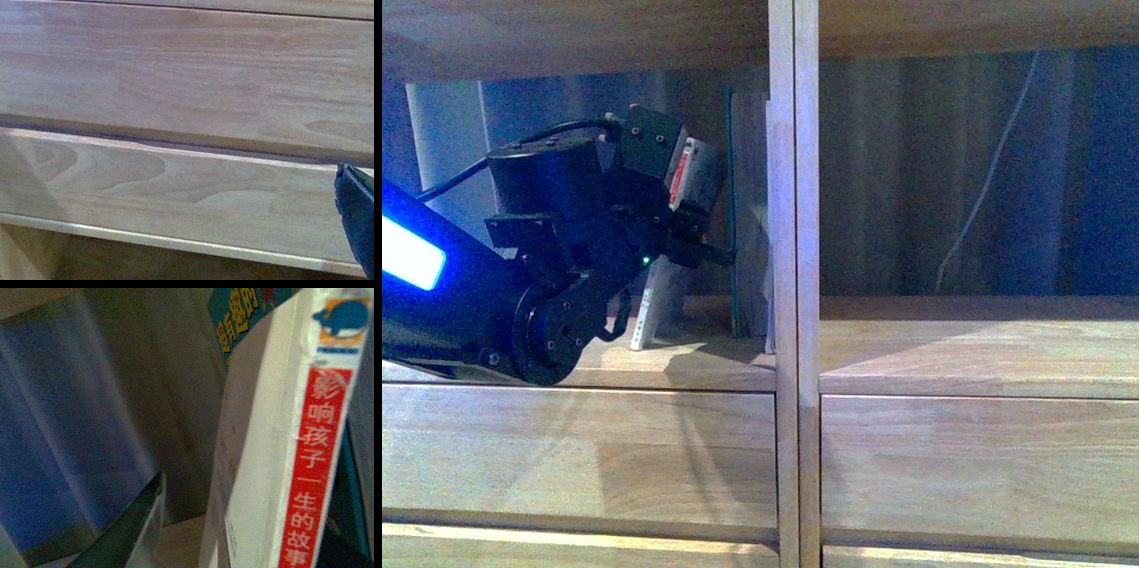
**Question:** What lateral offset do the fingertips have to make up to be aligned with the drawer fronts at pixel (212, 62)? Report lengths in centimeters.
**Answer:** Relative to the jaws, the side-to-side position of the drawer fronts at pixel (212, 62) is 6.5cm right.

